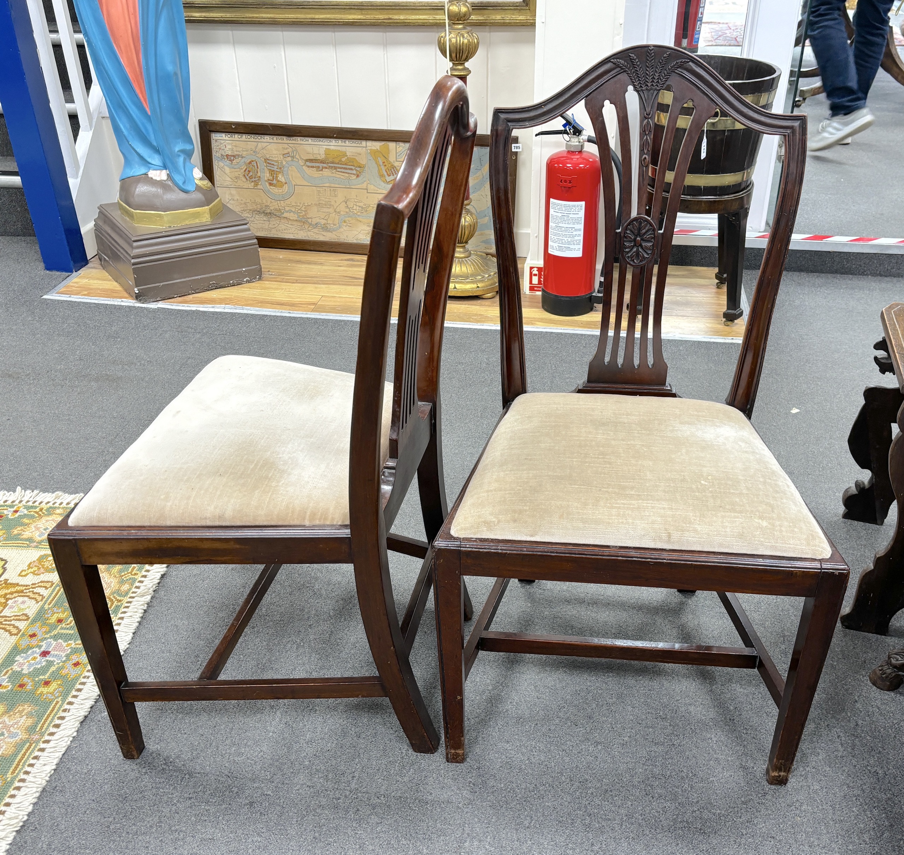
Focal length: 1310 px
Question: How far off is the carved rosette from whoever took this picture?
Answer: 2.28 m

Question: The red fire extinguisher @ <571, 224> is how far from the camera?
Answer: 3.30 m

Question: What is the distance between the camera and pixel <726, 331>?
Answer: 3.36 m

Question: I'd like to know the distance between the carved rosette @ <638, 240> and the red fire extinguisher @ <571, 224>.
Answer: 1.03 m

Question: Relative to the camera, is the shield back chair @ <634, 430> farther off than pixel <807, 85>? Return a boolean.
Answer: False

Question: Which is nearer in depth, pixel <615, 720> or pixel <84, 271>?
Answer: Pixel <615, 720>

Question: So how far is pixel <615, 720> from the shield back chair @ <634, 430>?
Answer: 0.52 m

